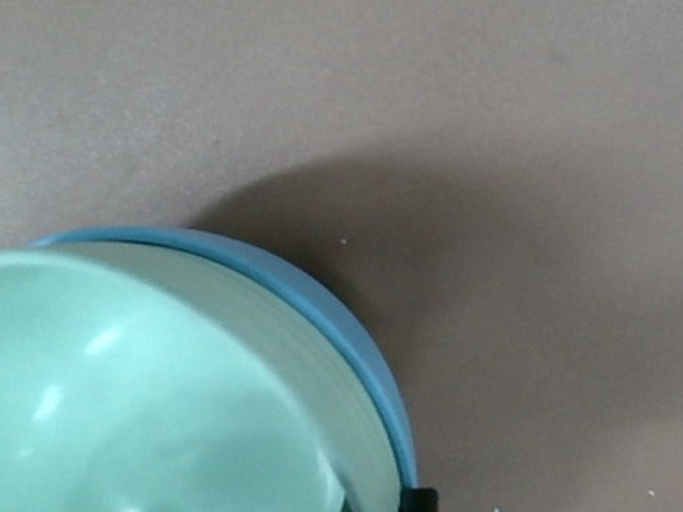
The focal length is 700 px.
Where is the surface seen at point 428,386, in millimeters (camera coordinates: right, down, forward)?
(27, 40, 210)

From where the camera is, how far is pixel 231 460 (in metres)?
0.199

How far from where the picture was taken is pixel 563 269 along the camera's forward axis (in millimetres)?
189

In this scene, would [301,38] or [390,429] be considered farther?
[301,38]

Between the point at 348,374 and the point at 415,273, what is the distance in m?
0.062

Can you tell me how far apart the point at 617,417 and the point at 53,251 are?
154mm

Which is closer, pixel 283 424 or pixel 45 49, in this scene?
pixel 283 424

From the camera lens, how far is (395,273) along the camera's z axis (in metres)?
0.203

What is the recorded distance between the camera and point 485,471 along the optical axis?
0.695 feet

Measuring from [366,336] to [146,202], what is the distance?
8.5 cm

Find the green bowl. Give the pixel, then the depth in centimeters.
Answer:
[92,453], 19.3 centimeters

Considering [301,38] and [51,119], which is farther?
[51,119]

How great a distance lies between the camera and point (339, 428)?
0.133 m

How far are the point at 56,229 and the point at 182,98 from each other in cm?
6.2

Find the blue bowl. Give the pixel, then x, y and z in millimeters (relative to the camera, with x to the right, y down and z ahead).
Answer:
(328, 321), at (-2, 14, 153)

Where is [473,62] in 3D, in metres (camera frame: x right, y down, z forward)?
(0.035, -0.051, 0.181)

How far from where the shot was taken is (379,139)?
0.637ft

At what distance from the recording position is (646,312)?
0.185 meters

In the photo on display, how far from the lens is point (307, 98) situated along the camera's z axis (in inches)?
7.76
